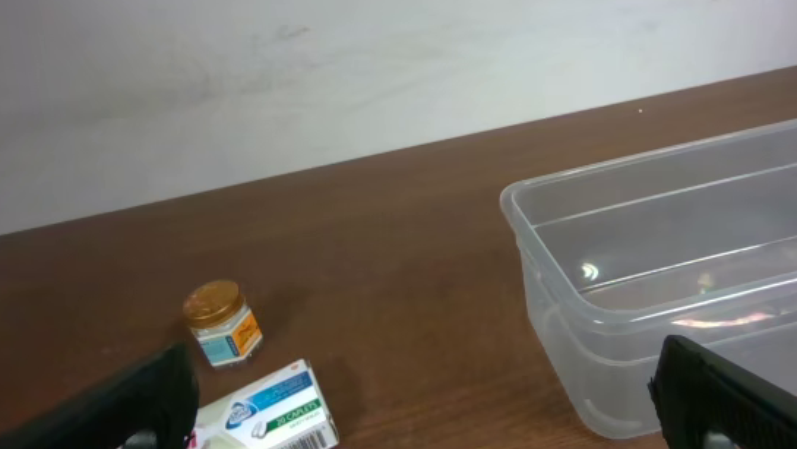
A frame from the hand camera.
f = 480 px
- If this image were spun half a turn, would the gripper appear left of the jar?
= yes
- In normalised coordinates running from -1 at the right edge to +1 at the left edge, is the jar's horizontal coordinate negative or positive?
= positive
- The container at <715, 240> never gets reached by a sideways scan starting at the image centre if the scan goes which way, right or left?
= left
